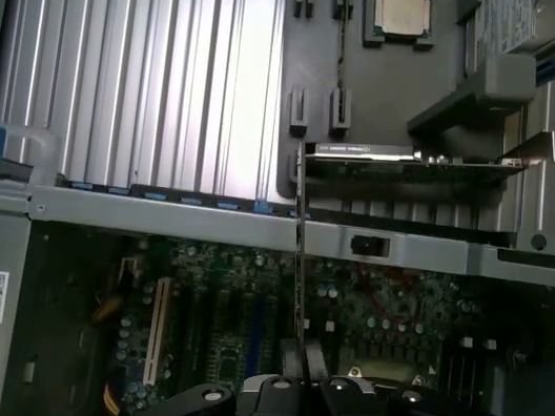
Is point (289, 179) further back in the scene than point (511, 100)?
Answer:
yes
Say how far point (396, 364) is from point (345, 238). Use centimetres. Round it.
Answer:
approx. 20 cm
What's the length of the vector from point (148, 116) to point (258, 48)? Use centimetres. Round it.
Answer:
approx. 12 cm
